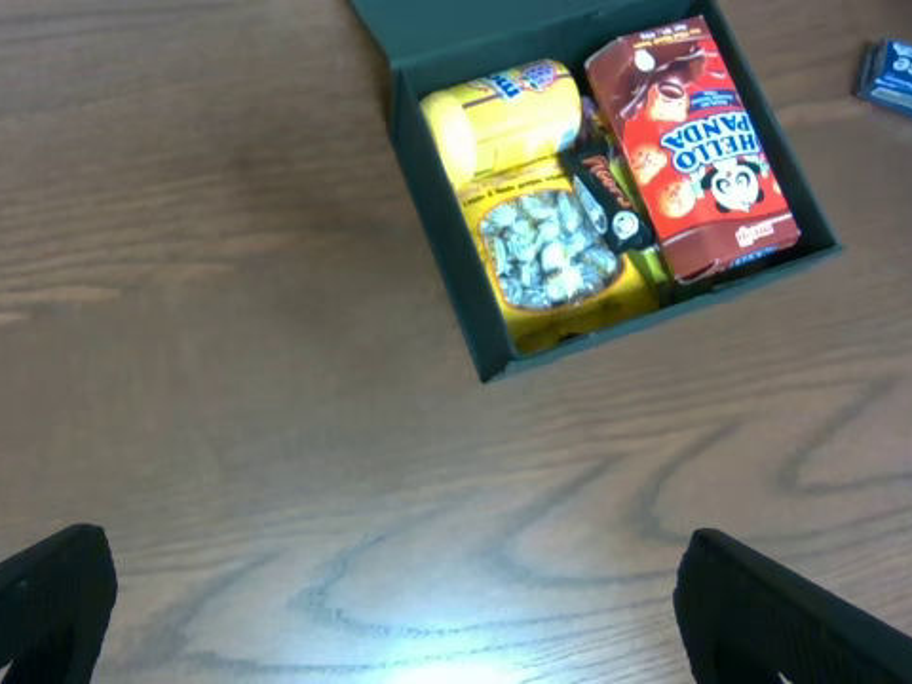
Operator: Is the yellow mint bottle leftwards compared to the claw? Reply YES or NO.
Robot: NO
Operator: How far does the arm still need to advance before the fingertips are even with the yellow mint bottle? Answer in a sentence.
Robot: Counting only the direction the gripper points, the yellow mint bottle is ahead of the jaw tips by 304 mm.
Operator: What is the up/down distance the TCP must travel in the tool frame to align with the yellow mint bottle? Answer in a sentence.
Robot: In the tool frame, the up-or-down offset from the tool line to the yellow mint bottle is 33 mm up.
